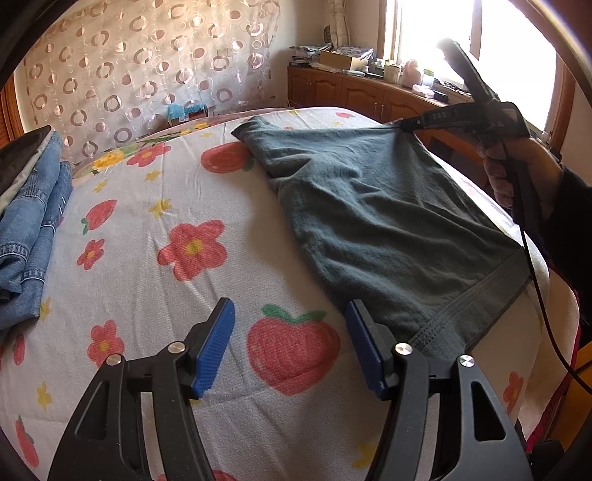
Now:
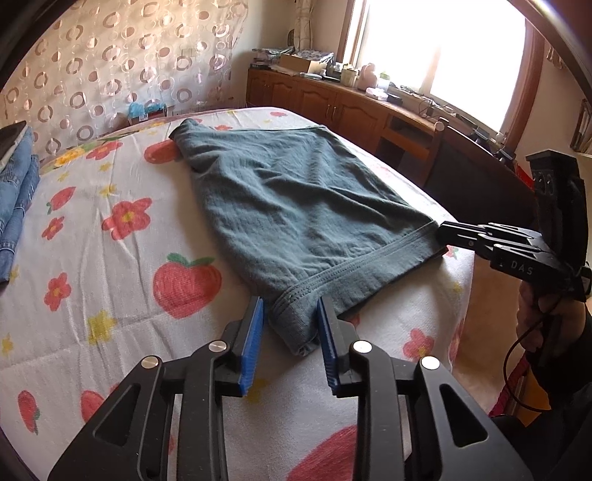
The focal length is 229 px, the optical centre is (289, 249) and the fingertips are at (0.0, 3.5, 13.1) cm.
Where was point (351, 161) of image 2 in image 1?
[438, 171]
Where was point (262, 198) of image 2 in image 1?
[366, 219]
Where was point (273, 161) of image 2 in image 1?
[364, 168]
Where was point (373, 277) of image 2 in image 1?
[484, 310]
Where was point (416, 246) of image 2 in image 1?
[512, 276]
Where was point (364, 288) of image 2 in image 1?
[479, 321]
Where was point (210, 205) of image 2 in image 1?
[307, 225]
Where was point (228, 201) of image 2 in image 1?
[326, 222]
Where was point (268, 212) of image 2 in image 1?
[374, 236]
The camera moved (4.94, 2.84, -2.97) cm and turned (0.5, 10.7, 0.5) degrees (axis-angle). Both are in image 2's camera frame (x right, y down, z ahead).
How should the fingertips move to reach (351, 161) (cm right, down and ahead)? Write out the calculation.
In image 1: (438, 171)
Lens distortion: too large to triangulate
Depth ~ 25.8 cm
Right of the camera ~ 7.5 cm
Down from the camera ~ -10.8 cm
Offset = (right, down, depth) - fingertips = (7.5, -10.8, 25.8) - (0.0, 3.5, 13.1) = (7.5, -14.3, 12.7) cm
If I closed now, would that point be between the fingertips? no
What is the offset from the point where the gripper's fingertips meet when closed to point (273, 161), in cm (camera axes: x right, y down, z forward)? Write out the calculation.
In image 1: (364, 168)
Lens distortion: too large to triangulate
Depth ~ 23.3 cm
Right of the camera ~ -1.7 cm
Down from the camera ~ -9.5 cm
Offset = (right, down, depth) - fingertips = (-1.7, -9.5, 23.3) - (0.0, 3.5, 13.1) = (-1.7, -13.0, 10.2) cm
If I closed now, would that point be between the fingertips? no
